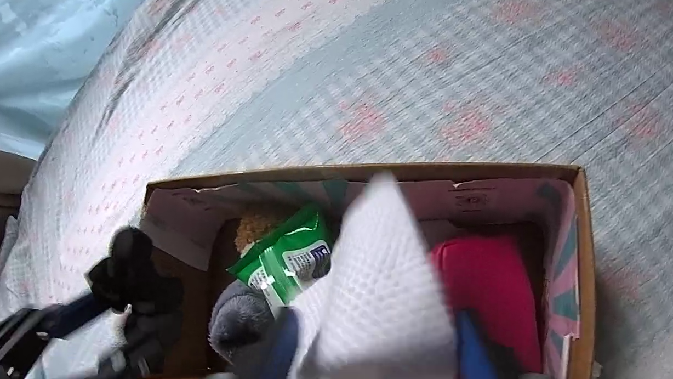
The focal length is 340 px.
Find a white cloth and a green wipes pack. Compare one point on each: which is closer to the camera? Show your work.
White cloth: pixel (378, 337), depth ≈ 10.9 cm
Green wipes pack: pixel (292, 255), depth ≈ 20.5 cm
Compare the depths: 10.9 < 20.5
Answer: white cloth
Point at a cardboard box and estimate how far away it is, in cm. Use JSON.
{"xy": [189, 218], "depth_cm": 26.9}
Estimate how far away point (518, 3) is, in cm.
26.6
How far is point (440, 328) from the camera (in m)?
0.11
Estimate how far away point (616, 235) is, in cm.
20.9
